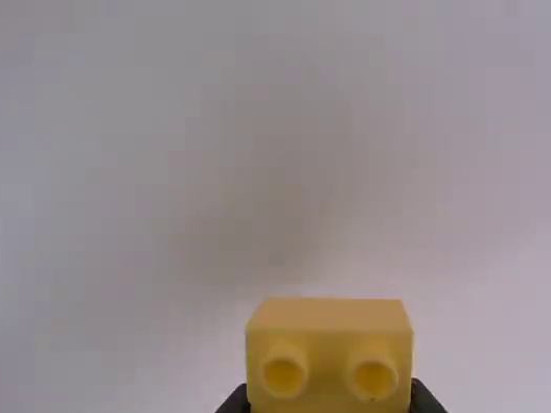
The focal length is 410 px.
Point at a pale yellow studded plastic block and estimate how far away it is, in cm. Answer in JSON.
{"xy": [329, 360], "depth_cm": 7.7}
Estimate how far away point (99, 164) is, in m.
0.14
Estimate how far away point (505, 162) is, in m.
0.16
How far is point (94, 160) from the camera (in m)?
0.14
